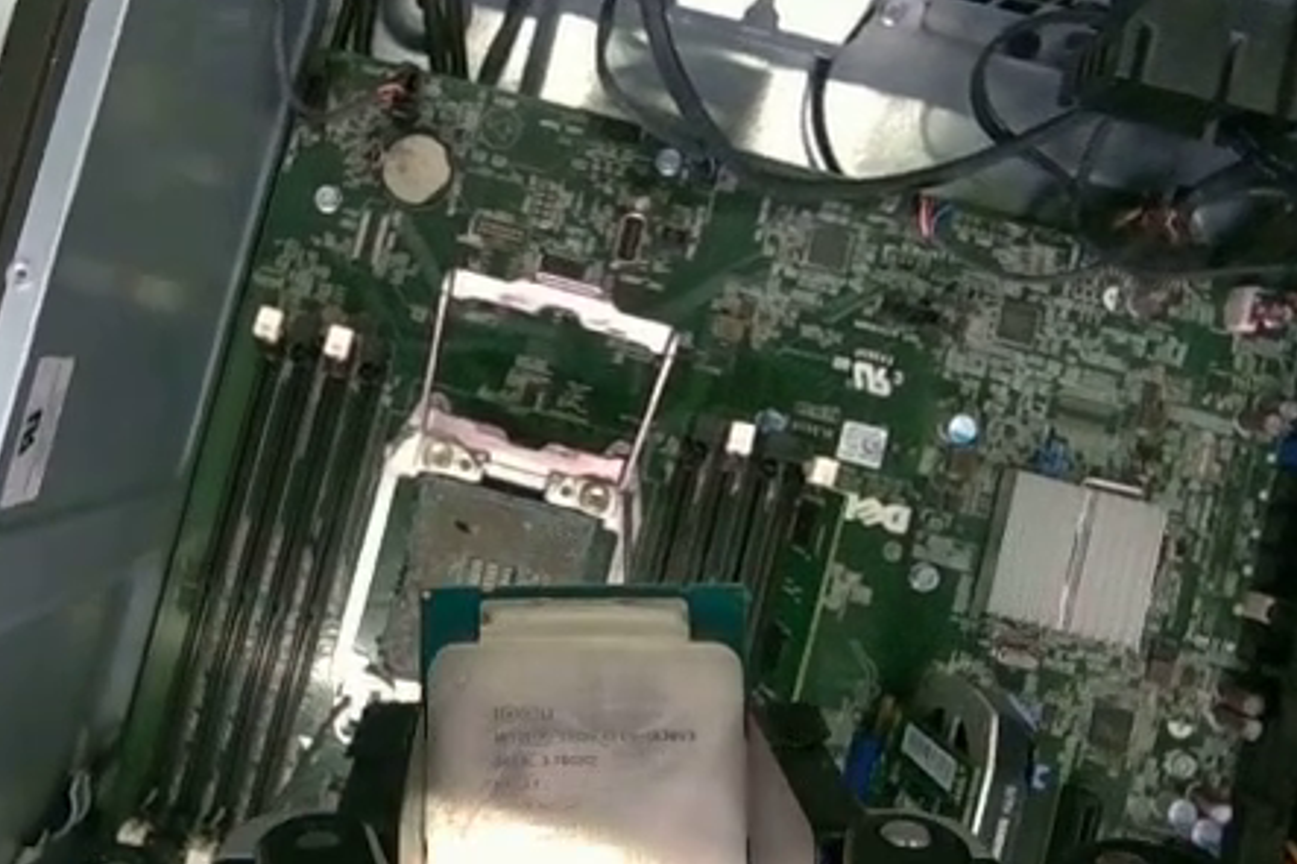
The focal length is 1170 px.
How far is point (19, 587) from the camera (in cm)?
24.2
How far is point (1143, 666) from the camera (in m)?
0.329
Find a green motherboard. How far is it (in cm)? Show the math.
Pixel: (982, 475)
Endpoints: (208, 432), (1224, 689)
Apparent size = √((1224 − 208)² + (689 − 432)²) = 1048 px
Real size ≈ 30.0 cm
Depth = focal length × real size ÷ apparent size = 1170 × 30.0 ÷ 1048 = 33.5 cm
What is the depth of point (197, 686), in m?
0.332
